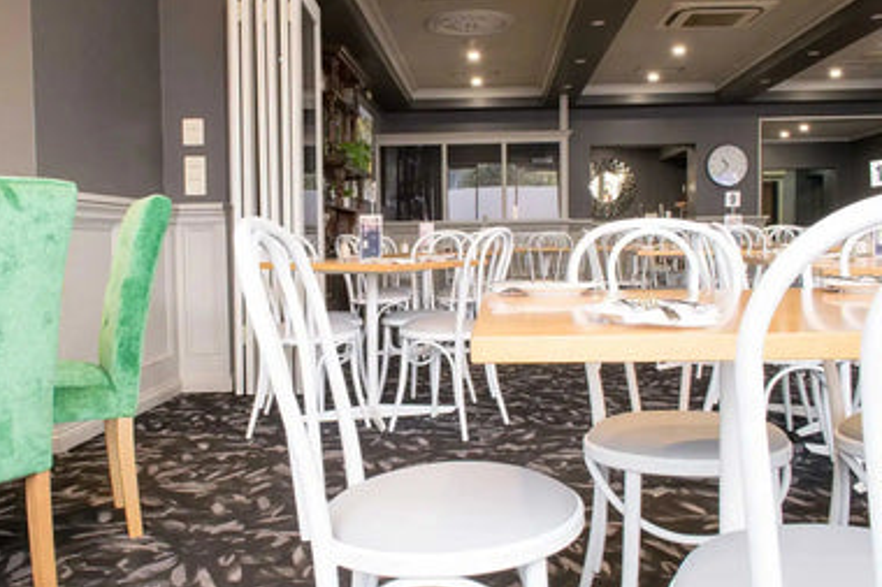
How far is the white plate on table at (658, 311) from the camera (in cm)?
107.0
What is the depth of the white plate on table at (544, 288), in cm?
176.8
